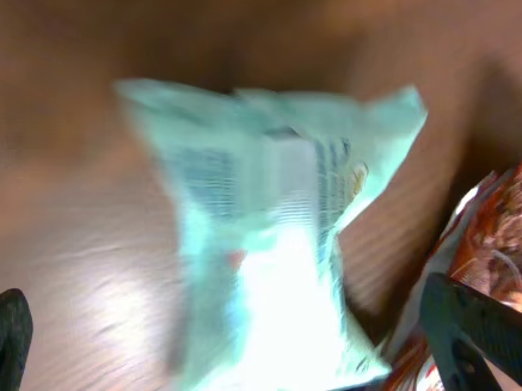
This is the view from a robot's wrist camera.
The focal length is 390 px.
depth to the packet near (x=280, y=162):
0.103 meters
left/right shift for the packet near (x=280, y=162):
0.017 meters right
Wrist image vertical direction from the gripper's centerline for the packet near (x=280, y=162):
up
